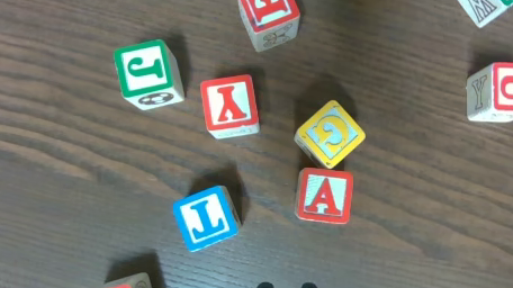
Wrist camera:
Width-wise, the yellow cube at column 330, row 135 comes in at 3.3 centimetres.
